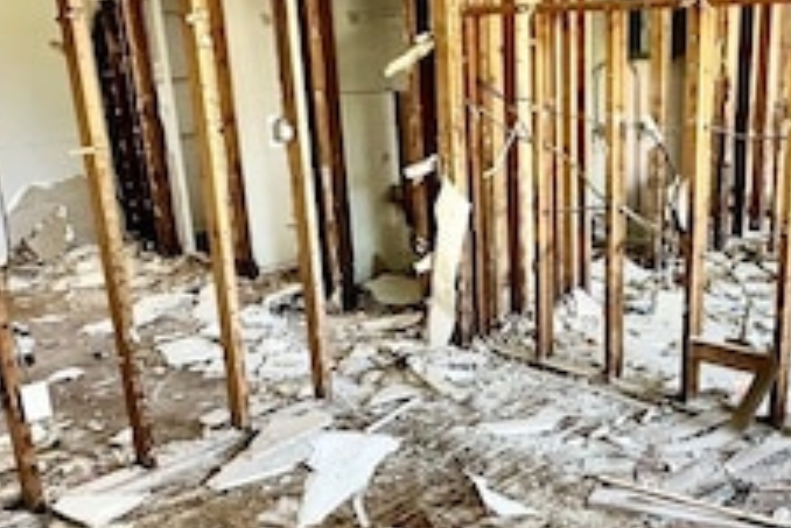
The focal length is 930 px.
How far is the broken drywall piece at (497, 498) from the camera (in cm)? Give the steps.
Edges: (468, 475), (536, 516)
Physical size ~ 27.6 cm
Apparent size = sqrt((536 - 468)**2 + (516 - 475)**2) = 79 px
Depth = focal length * physical size / apparent size = 930 * 27.6 / 79 = 324.9 cm
